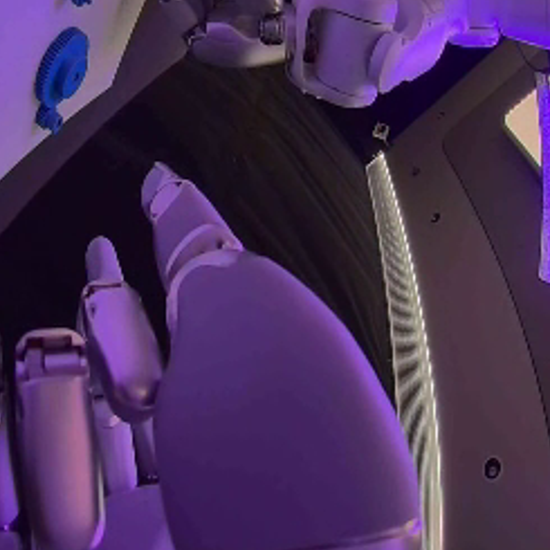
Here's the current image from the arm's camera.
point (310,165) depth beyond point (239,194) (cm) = 77
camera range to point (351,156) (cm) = 296
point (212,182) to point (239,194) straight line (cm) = 12
